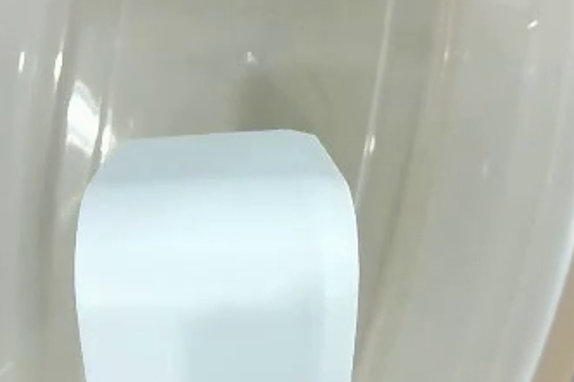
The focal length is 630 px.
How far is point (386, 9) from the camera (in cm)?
26.1
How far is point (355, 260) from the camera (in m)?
0.09
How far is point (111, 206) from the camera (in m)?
0.10
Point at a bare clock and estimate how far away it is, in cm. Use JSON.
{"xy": [218, 277], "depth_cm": 9.1}
